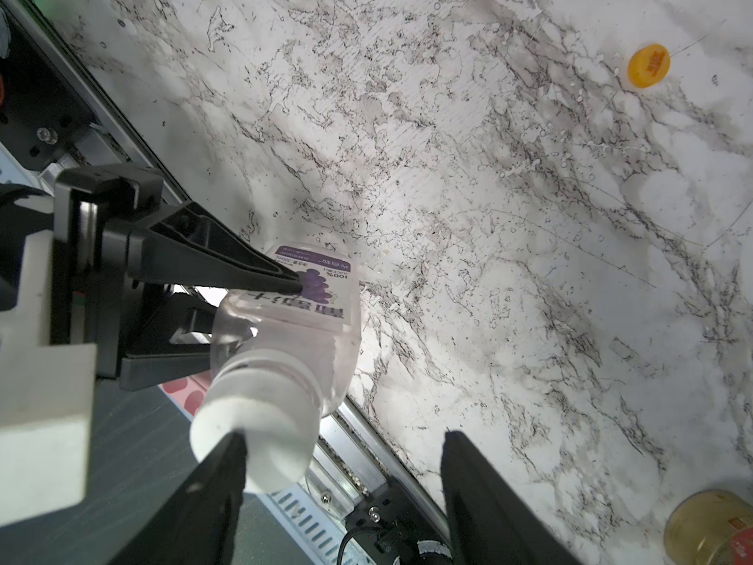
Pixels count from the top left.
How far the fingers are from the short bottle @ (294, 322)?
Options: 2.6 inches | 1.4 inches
2.6 inches
